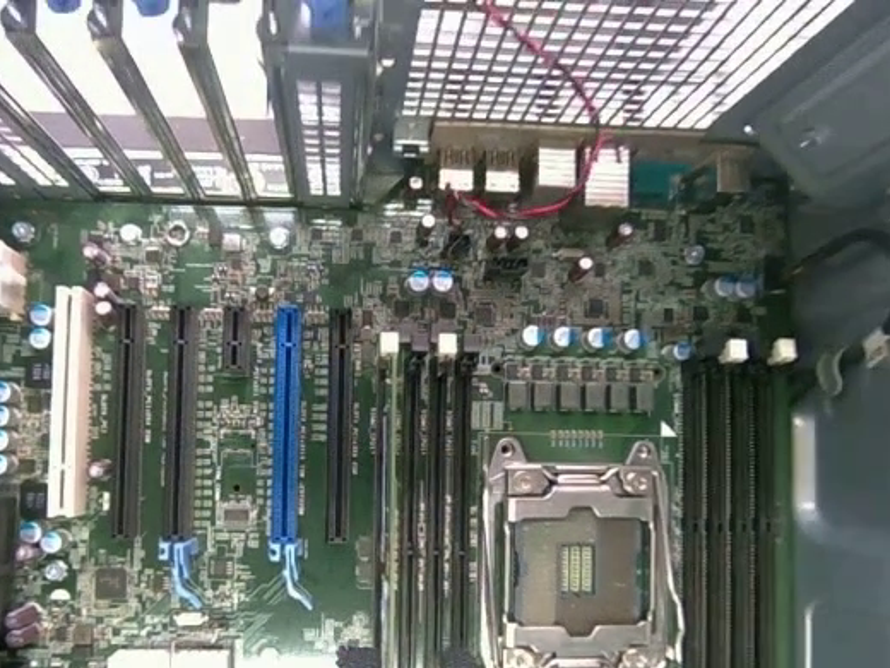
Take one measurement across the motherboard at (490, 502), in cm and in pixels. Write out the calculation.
Physical span ≈ 30.3 cm
Opposite edges: (22, 516), (784, 494)
Apparent span = √((784 - 22)² + (516 - 494)²) = 762 px
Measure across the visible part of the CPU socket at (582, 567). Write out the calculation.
Physical span ≈ 7.9 cm
Opposite edges: (480, 567), (671, 567)
Apparent span = 671 - 480 = 191 px
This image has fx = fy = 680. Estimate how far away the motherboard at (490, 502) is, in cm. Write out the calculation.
Distance from the camera = focal length × physical span / apparent span = 680 × 30.3 / 762 = 27.0 cm
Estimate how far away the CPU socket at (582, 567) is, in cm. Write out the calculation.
Distance from the camera = focal length × physical span / apparent span = 680 × 7.9 / 191 = 28.1 cm
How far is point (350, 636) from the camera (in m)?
0.264
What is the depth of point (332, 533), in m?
0.262
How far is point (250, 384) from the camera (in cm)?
26.7
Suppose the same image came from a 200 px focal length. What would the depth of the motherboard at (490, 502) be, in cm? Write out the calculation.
Distance from the camera = focal length × physical span / apparent span = 200 × 30.3 / 762 = 8.0 cm
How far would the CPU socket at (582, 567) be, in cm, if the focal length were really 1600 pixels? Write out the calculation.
Distance from the camera = focal length × physical span / apparent span = 1600 × 7.9 / 191 = 66.2 cm
